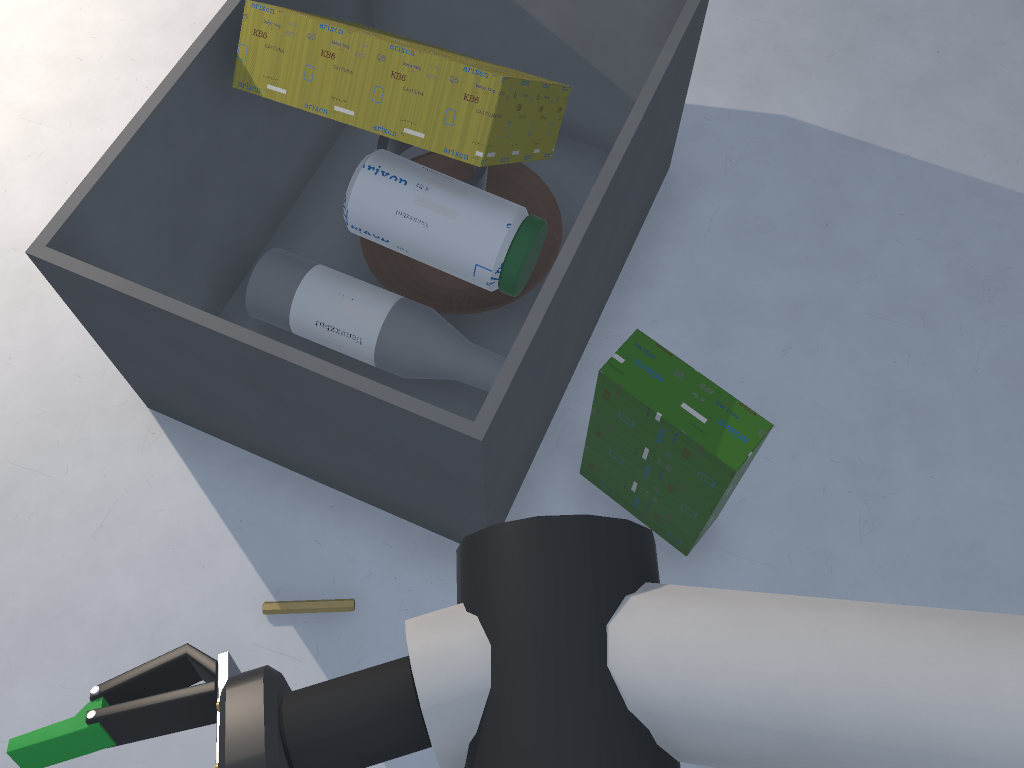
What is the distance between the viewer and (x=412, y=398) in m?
0.532

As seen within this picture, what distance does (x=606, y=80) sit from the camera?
2.659 ft

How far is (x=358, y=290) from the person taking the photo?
0.749m

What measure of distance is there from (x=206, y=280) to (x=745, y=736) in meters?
0.546

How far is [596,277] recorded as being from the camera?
0.701m

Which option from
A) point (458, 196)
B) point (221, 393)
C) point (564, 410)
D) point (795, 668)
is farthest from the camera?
point (564, 410)

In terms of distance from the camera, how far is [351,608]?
693 mm

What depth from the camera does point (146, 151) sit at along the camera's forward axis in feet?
2.075

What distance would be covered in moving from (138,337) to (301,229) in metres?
0.253

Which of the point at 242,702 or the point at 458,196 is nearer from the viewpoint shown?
the point at 242,702

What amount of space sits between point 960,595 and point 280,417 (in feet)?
1.661

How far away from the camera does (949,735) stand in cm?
37.4

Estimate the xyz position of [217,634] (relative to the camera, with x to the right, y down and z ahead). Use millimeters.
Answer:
(-212, 180, 691)

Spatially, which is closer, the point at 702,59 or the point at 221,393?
the point at 221,393

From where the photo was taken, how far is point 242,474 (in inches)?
29.37

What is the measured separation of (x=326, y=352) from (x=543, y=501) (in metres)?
0.218

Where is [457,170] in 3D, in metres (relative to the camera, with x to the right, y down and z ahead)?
(-0.049, -0.190, 0.856)
